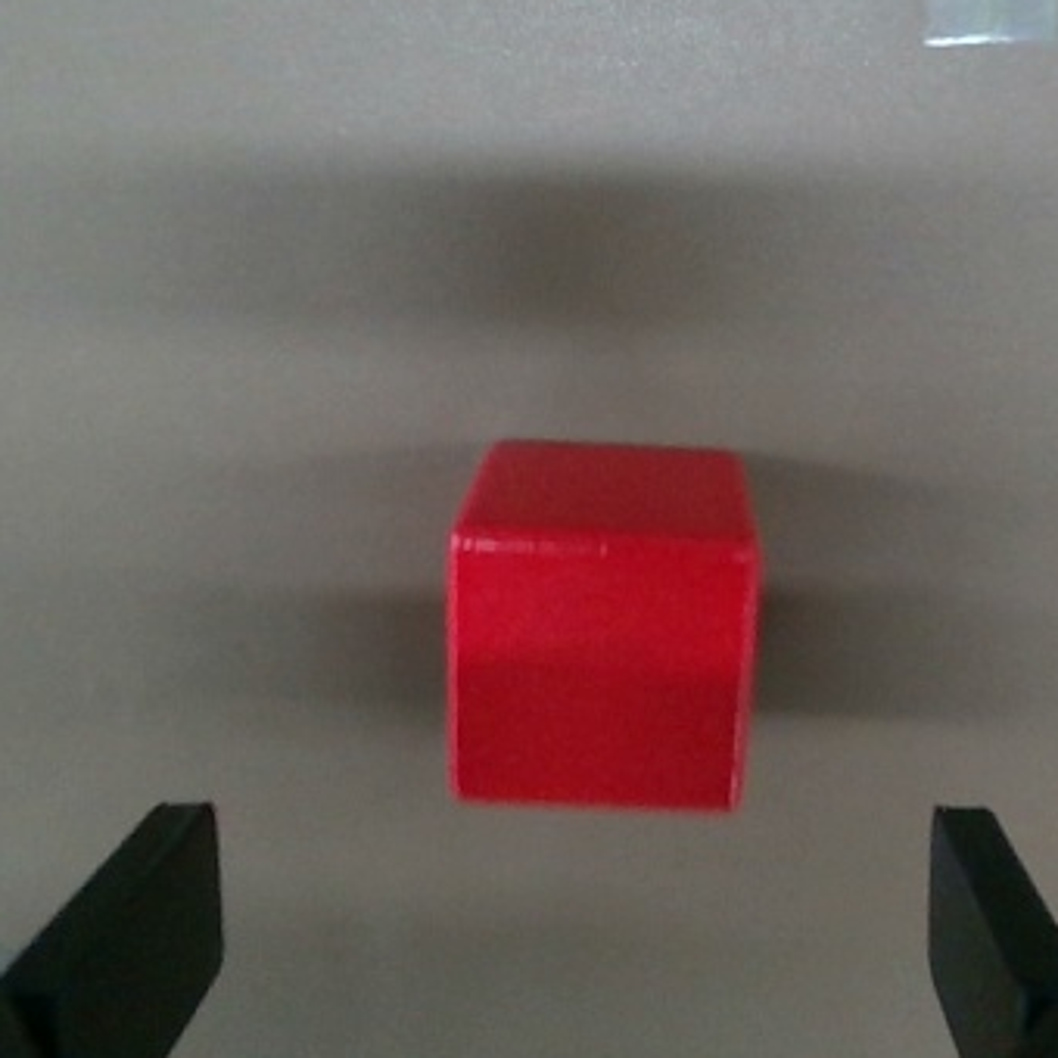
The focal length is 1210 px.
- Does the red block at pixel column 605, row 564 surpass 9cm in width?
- No.
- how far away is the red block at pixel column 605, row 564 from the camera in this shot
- Approximately 191mm.
